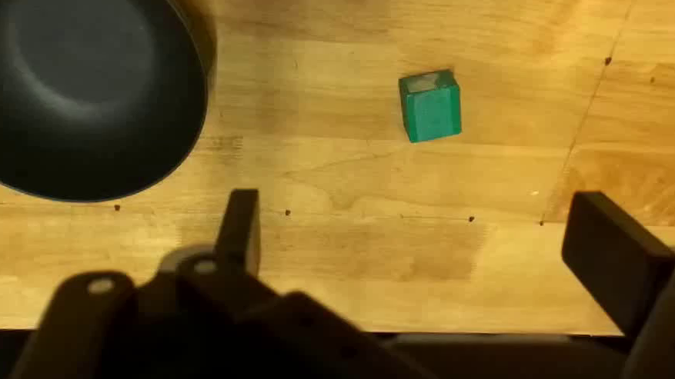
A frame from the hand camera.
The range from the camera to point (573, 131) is 45.5 centimetres.
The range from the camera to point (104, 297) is 10.4 centimetres.
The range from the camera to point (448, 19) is 38.8 centimetres.
